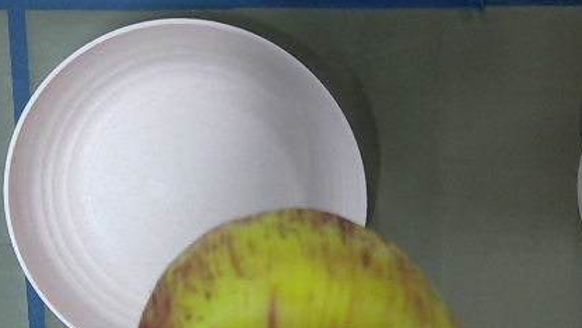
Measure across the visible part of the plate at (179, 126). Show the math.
True size: about 19.3 cm
Edge pixels: (15, 249), (319, 82)
Size in pixels = sqrt((319 - 15)^2 + (249 - 82)^2) = 347 px
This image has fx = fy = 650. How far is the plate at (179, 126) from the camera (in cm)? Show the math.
Distance from the camera = focal length * true size / size in pixels = 650 * 19.3 / 347 = 36.2 cm
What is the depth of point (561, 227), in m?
0.374
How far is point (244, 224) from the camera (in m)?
0.141
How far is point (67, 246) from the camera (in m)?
0.382
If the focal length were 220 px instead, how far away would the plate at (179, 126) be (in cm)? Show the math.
Distance from the camera = focal length * true size / size in pixels = 220 * 19.3 / 347 = 12.2 cm
